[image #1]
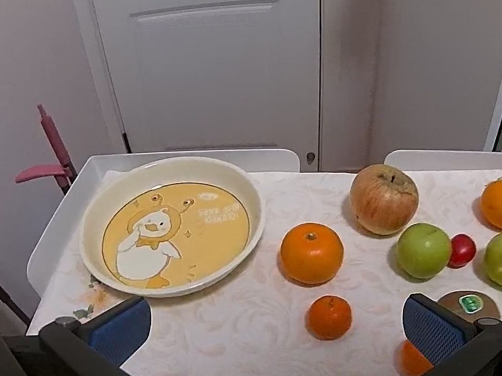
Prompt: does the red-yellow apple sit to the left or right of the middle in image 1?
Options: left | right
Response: right

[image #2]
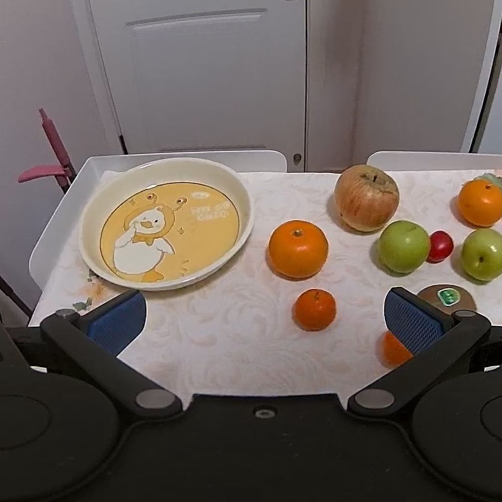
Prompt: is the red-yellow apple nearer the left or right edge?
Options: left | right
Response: right

